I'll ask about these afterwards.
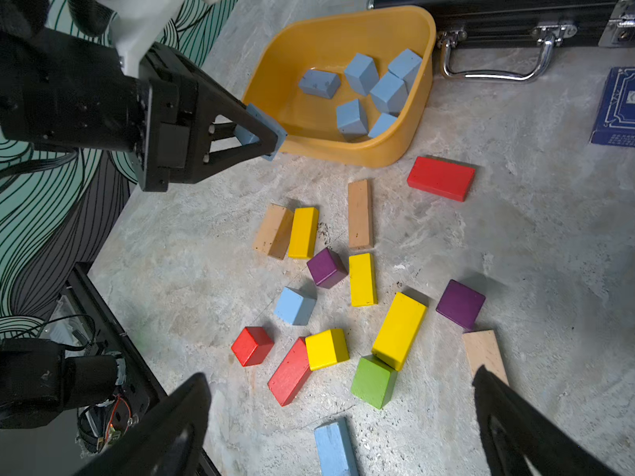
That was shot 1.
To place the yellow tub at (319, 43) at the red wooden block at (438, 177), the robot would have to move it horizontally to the right in the image.
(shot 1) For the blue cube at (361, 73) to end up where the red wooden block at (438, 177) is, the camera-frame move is 7.2 centimetres to the right, 13.3 centimetres down and 5.9 centimetres back.
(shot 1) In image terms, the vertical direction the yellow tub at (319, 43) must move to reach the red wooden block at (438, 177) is down.
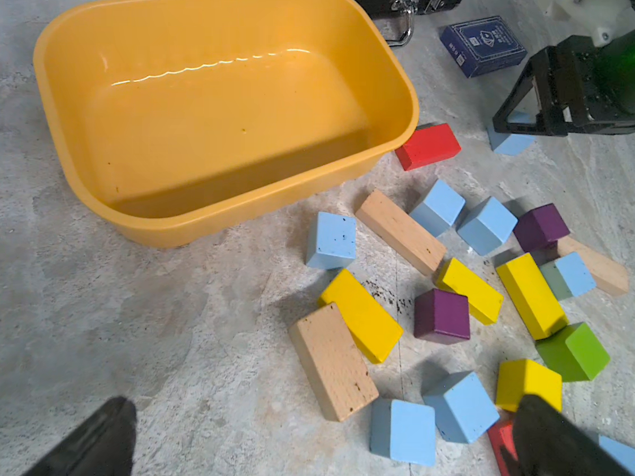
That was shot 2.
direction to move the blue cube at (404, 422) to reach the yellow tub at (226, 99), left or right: left
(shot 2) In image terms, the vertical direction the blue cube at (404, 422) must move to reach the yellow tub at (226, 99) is up.
